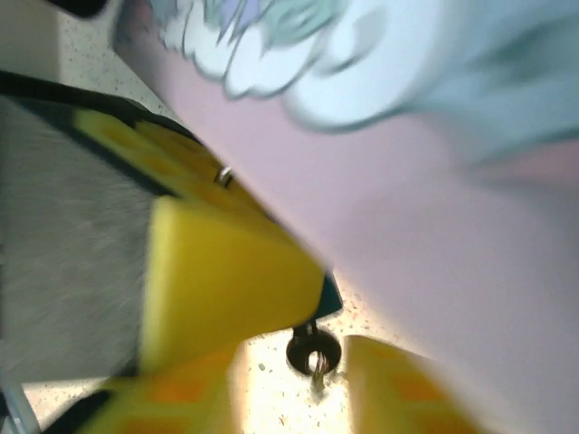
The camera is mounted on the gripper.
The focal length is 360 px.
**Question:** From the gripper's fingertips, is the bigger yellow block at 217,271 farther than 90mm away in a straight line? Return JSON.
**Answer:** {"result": false}

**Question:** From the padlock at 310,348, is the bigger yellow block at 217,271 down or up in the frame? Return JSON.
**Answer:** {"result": "up"}

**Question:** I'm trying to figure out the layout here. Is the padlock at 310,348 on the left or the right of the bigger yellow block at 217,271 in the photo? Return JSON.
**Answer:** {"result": "right"}

